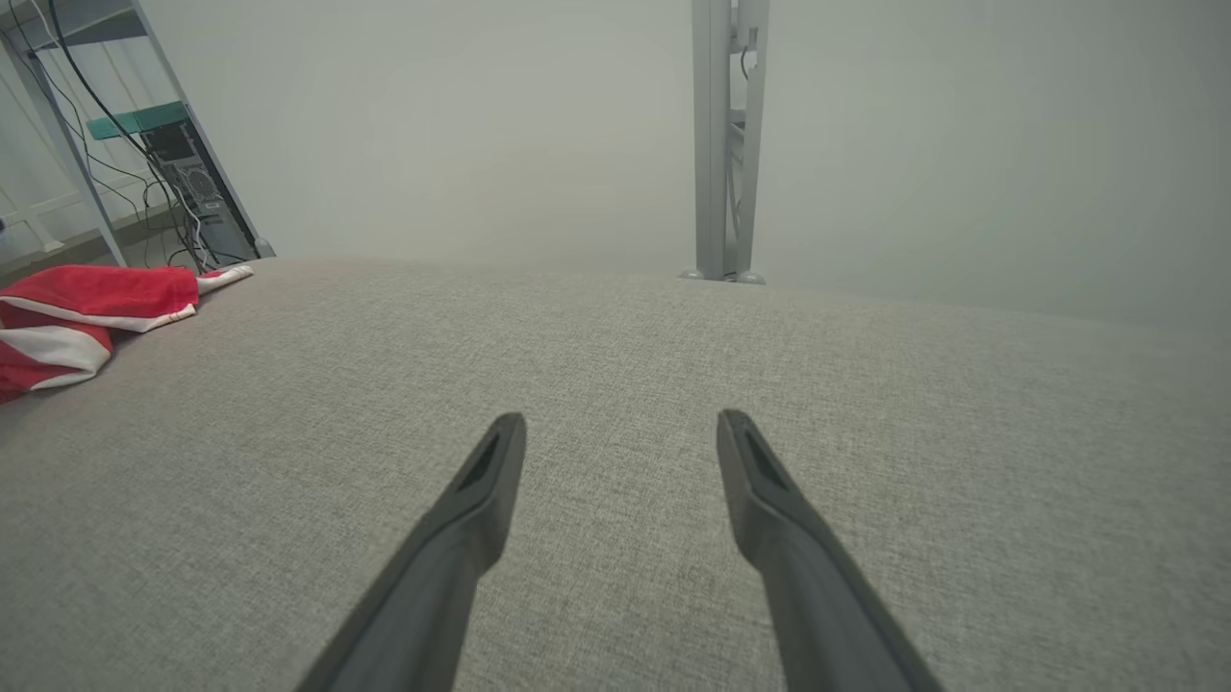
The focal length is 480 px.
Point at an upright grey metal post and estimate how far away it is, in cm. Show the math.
Pixel: (717, 144)
Edges: (694, 140), (760, 141)
Size in pixels = sqrt((760 - 694)^2 + (141 - 140)^2) = 66 px
Physical size: about 7.3 cm
Depth = focal length * physical size / size in pixels = 480 * 7.3 / 66 = 53.1 cm
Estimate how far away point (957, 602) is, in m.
0.132
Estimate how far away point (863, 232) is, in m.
0.532
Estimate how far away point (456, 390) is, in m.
0.242
